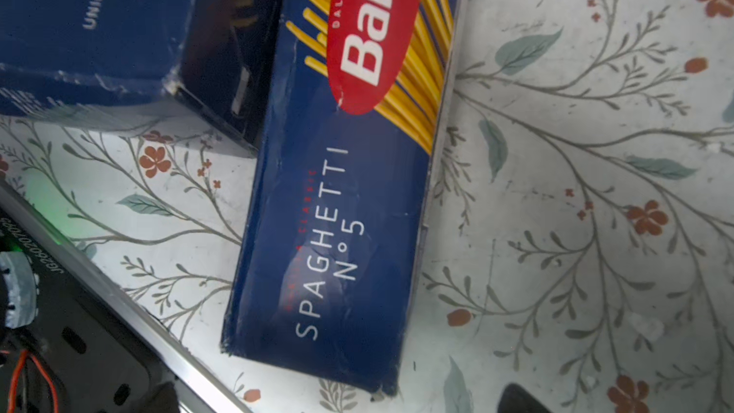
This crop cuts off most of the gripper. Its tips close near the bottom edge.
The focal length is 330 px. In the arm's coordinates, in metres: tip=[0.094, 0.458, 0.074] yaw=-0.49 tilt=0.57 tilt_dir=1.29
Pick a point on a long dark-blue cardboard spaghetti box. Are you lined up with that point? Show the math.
Long dark-blue cardboard spaghetti box: at (342, 214)
Spot straight below the gripper: (343, 368)
Offset right in the picture ≈ 0.000 m
Offset up in the picture ≈ 0.053 m
Picture right, in the arm's axes = (cos(yaw), sin(yaw)) = (cos(-0.49), sin(-0.49)) = (0.882, -0.471)
Picture up, in the arm's axes = (-sin(yaw), cos(yaw)) = (0.471, 0.882)
Move = offset right * picture right + offset up * picture up = 0.000 * (0.882, -0.471) + 0.053 * (0.471, 0.882) = (0.025, 0.047) m
New position = tip + move = (0.094, 0.458) + (0.025, 0.047) = (0.119, 0.505) m
Distance to move = sqrt(0.025^2 + 0.047^2) = 0.053 m
Lined up (within 0.02 m)? 0.053 >= 0.02, so no
